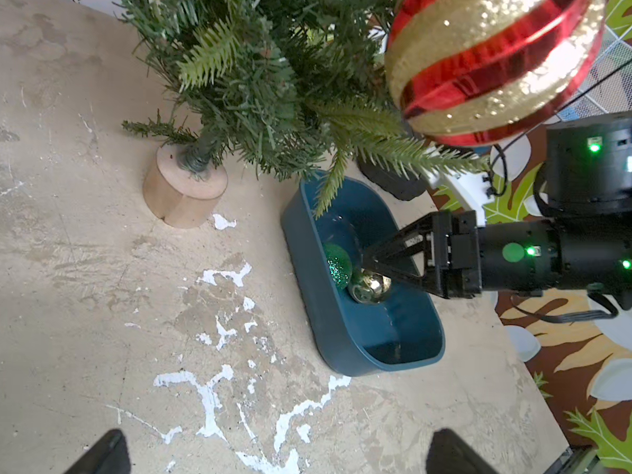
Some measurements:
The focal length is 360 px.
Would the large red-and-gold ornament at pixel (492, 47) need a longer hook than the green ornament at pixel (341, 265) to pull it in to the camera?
no
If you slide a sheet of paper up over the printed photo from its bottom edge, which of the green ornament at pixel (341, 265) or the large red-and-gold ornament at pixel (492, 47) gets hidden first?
the green ornament
